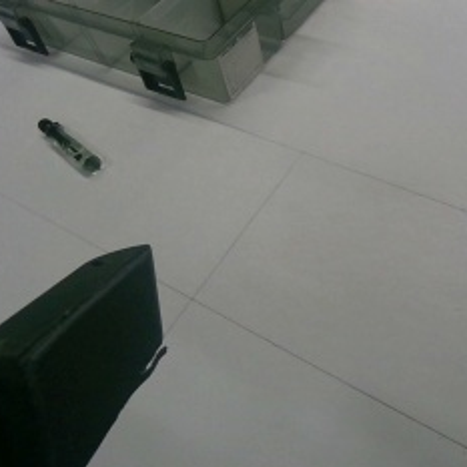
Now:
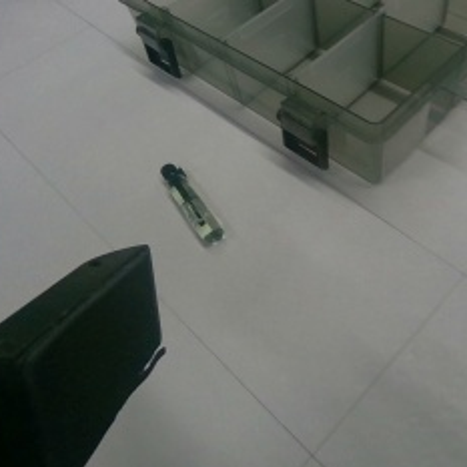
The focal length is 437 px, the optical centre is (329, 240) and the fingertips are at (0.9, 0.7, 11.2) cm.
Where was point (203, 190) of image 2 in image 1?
[80, 136]
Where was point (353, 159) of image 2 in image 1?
[206, 87]
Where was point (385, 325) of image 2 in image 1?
[243, 198]
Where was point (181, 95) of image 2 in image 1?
[51, 69]
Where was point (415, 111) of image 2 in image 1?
[241, 32]
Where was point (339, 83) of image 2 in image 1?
[184, 28]
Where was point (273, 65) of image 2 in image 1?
[119, 15]
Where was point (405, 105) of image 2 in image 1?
[229, 25]
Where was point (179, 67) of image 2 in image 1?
[46, 46]
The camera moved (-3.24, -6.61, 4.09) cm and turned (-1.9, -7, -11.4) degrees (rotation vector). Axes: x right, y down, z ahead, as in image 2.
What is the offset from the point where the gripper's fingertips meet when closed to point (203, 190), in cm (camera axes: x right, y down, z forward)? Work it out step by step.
In image 1: (80, 136)
Lens distortion: small
Without the rotation = (80, 136) rotated by (1.9, 7, 11.4) degrees = (169, 87)
Disparity in y = 87 - 190 = -103 px
Pixels from centre = 87 - 240 = -153 px
Depth = (focal length · move down - pixels from centre · move ahead) / disparity = (437 · (-6.61) - (-153) · 4.09) / (-103) = (-2888.57 - (-625.77)) / (-103) = -2262.8 / (-103) = 22.0 cm
Right of the camera = (x - centre x) · depth / focal length = (203 - 329) · 22.0 / 437 = -6.3 cm
Down from the camera = (y - centre y) · depth / focal length = (190 - 240) · 22.0 / 437 = -2.5 cm
From the fingertips = (right, down, depth) - fingertips = (-6.3, -2.5, 22.0) - (0.9, 0.7, 11.2) = (-7.2, -3.2, 10.8) cm
Is that point where the fingertips would close? no
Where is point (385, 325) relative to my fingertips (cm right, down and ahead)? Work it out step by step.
In image 1: (243, 198)
Lens distortion: small
Without the rotation = (243, 198) rotated by (1.9, 7, 11.4) degrees = (308, 173)
Disparity in y = 173 - 325 = -152 px
Pixels from centre = 173 - 240 = -67 px
Depth = (focal length · move down - pixels from centre · move ahead) / disparity = (437 · (-6.61) - (-67) · 4.09) / (-152) = (-2888.57 - (-274.03)) / (-152) = -2614.54 / (-152) = 17.2 cm
Right of the camera = (x - centre x) · depth / focal length = (385 - 329) · 17.2 / 437 = 2.2 cm
Down from the camera = (y - centre y) · depth / focal length = (325 - 240) · 17.2 / 437 = 3.3 cm
From the fingertips = (right, down, depth) - fingertips = (2.2, 3.3, 17.2) - (0.9, 0.7, 11.2) = (1.3, 2.6, 6.0) cm
Is that point where the fingertips would close? no
